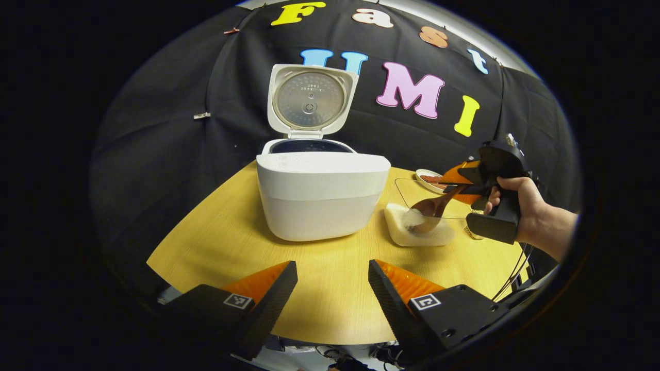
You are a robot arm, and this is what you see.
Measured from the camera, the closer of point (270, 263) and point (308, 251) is point (270, 263).
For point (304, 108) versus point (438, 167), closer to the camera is point (304, 108).
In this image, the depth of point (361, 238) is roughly 346 mm.
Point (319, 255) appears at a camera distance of 293 mm.
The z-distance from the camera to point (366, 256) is 302 mm.
